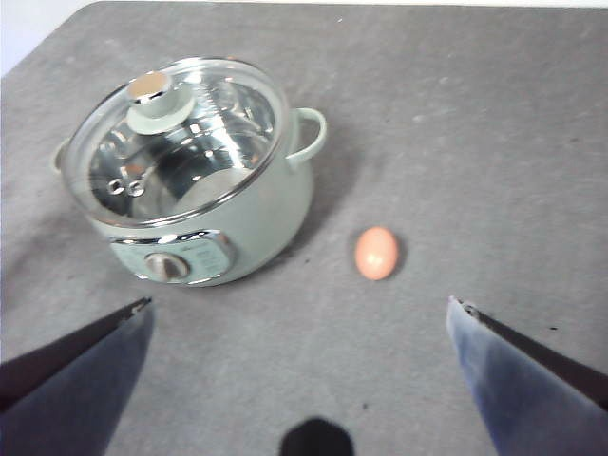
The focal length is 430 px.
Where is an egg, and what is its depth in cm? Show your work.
Position in the image: (376, 251)
Edge pixels: (376, 226), (376, 279)
Apparent size = 279 - 226 = 53 px
Actual size: about 5.6 cm
Depth = focal length * actual size / apparent size = 430 * 5.6 / 53 = 45.4 cm
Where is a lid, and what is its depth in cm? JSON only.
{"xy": [182, 137], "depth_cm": 51.4}
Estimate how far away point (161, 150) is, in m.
0.510
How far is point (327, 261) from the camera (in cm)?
47.7
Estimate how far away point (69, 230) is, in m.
0.578
